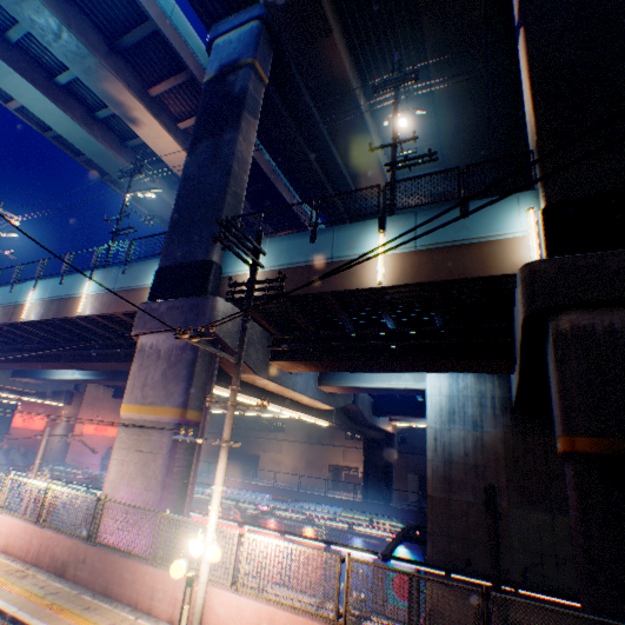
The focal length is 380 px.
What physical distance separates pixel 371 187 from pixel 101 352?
58.1 ft

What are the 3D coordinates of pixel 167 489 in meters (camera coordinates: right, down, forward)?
(-4.71, 5.73, 11.81)

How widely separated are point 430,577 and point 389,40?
24.3 m

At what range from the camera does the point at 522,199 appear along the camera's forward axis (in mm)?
11172

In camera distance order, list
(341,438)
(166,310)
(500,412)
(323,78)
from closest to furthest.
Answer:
(166,310) < (500,412) < (323,78) < (341,438)

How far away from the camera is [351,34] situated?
21.0 metres

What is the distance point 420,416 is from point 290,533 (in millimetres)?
15469

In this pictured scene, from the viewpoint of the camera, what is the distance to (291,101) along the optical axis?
75.1 feet

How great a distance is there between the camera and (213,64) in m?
19.9

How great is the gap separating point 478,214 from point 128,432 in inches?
541

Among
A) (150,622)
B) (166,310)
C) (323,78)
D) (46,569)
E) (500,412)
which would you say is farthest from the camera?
(323,78)

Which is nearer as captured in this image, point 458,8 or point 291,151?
point 458,8

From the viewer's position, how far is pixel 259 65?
746 inches

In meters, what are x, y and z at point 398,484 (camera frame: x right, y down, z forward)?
(10.74, 21.72, 47.54)

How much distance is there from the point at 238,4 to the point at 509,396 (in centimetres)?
2392

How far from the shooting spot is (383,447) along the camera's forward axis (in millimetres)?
38753

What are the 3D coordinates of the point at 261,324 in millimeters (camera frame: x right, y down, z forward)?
(-2364, 554, 17217)

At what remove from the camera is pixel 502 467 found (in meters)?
16.4

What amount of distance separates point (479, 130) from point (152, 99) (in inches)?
813

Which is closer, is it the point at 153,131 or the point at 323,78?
the point at 323,78

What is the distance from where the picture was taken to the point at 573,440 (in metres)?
8.11

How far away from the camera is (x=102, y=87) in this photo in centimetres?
2197

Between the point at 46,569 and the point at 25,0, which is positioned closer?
the point at 46,569
